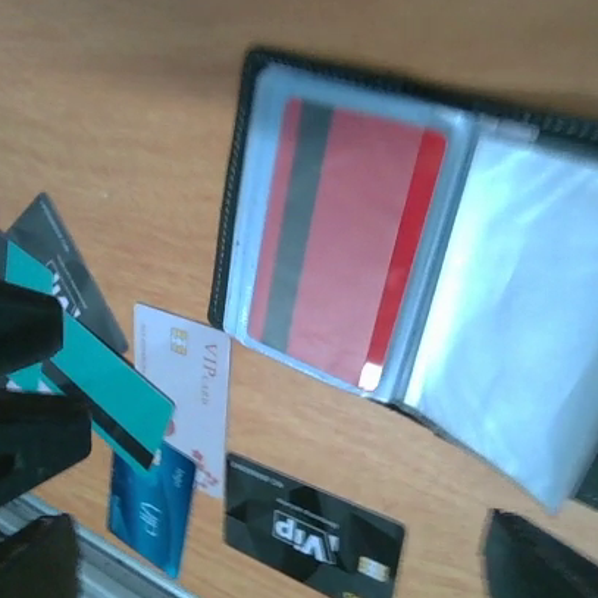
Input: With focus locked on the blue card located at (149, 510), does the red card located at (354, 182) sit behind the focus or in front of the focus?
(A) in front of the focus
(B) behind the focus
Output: A
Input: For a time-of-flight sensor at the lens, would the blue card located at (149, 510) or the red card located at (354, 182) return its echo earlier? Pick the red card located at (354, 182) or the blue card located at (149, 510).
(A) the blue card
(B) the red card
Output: B
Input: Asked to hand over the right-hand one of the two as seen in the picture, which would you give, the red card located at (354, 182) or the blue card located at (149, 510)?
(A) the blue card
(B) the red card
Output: B
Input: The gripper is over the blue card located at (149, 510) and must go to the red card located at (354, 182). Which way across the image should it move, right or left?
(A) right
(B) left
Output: A
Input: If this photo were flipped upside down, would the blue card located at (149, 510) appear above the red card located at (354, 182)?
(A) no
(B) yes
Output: B
